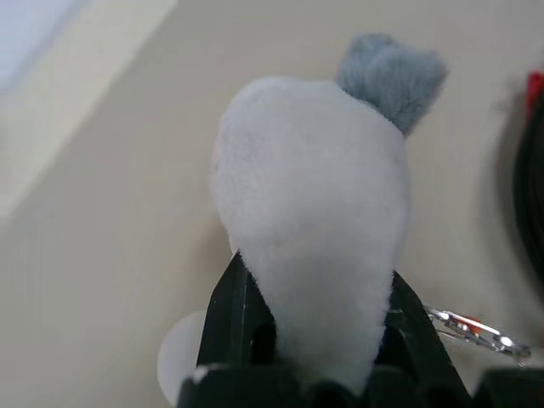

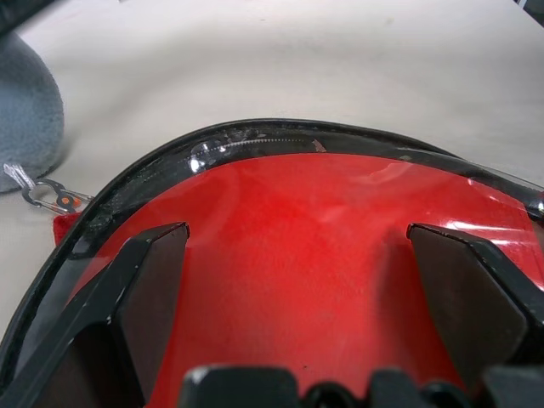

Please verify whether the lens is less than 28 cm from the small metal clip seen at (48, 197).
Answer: yep
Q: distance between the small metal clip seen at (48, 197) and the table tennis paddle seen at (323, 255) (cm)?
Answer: ~12.0 cm
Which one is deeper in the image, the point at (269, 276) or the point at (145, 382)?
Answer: the point at (269, 276)
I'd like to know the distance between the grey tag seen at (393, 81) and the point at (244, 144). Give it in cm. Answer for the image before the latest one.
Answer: ~4.0 cm
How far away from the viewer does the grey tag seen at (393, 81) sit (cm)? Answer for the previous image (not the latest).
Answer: ~8.0 cm
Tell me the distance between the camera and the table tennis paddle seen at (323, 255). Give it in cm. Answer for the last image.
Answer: ~10.7 cm
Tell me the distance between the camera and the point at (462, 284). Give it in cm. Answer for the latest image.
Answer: ~7.6 cm
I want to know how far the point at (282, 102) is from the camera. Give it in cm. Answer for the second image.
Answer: ~19.4 cm
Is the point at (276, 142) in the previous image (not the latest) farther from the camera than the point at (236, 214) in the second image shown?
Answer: nope
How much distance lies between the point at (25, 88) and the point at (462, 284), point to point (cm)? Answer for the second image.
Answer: ~17.0 cm
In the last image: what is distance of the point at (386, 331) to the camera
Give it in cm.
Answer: ~9.3 cm
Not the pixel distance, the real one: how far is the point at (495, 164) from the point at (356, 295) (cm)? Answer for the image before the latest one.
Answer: ~10.5 cm
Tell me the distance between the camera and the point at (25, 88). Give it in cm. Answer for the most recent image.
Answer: ~13.5 cm
